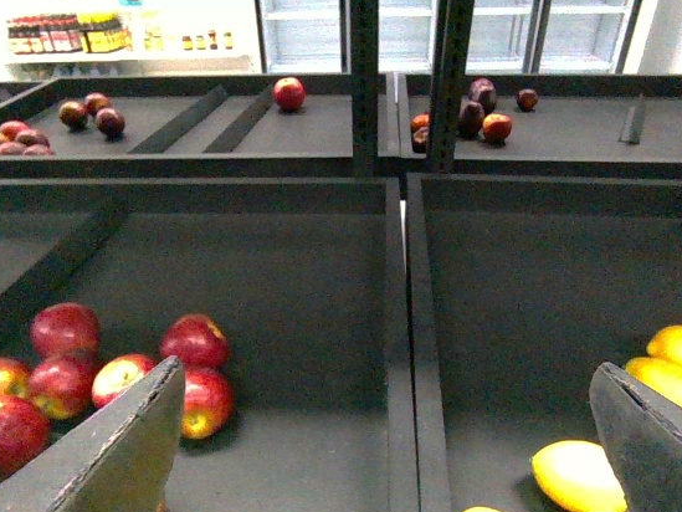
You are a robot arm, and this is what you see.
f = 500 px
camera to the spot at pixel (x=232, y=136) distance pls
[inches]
Roughly 51.9in from the viewpoint.
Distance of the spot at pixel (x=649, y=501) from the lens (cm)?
It's roughly 8.5cm from the lens.
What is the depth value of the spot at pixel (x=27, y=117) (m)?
Maybe 1.516m.
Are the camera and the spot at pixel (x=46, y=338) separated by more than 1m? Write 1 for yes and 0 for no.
0
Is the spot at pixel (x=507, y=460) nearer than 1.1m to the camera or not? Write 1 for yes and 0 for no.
1
